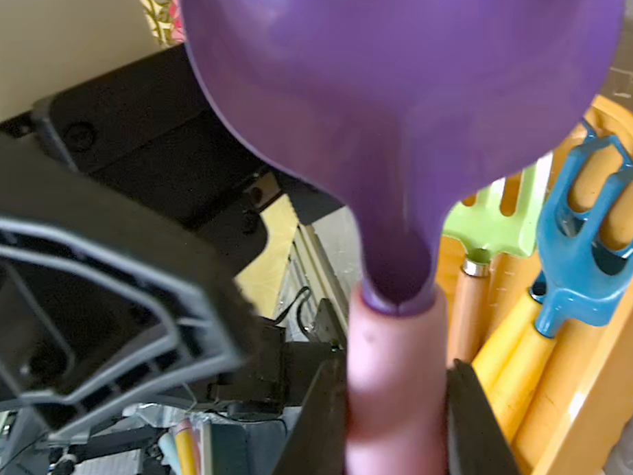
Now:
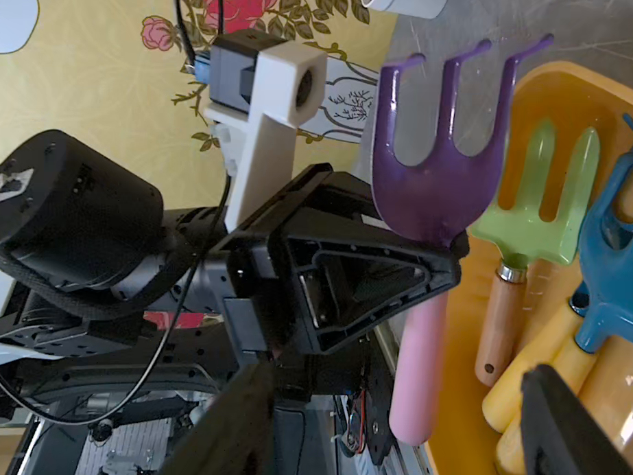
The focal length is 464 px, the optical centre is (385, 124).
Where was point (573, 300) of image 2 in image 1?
[533, 289]
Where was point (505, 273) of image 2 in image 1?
[470, 268]
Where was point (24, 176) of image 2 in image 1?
moved
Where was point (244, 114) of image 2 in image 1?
moved
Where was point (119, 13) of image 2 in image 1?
hidden
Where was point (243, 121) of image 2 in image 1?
moved
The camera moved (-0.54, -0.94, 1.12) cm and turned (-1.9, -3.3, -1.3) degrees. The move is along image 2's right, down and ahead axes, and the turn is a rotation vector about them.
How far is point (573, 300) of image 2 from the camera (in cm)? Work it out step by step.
In image 1: (533, 289)
Lens distortion: small, but non-square pixels can throw off triangulation
Depth by eye ~ 28.7 cm
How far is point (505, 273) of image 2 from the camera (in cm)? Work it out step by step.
In image 1: (470, 268)
Lens distortion: small, but non-square pixels can throw off triangulation
Depth by eye ~ 31.9 cm
